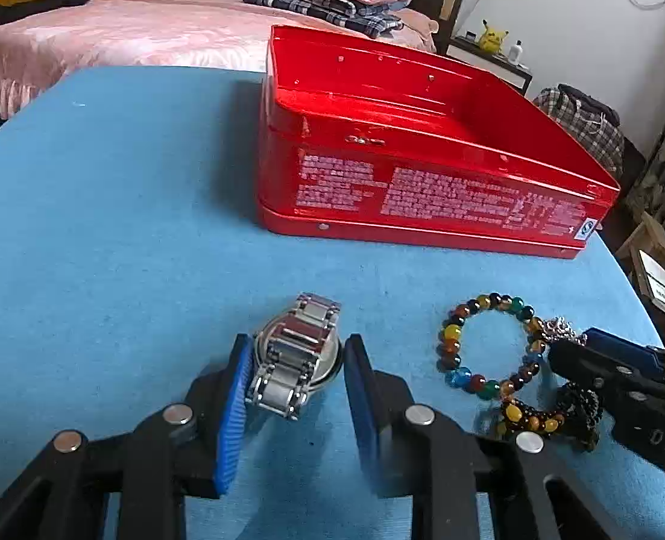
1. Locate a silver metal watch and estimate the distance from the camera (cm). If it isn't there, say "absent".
column 297, row 356, 10.8 centimeters
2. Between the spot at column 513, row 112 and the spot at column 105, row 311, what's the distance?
37.7 centimeters
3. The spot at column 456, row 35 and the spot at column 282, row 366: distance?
242.8 centimeters
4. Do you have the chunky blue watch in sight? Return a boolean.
false
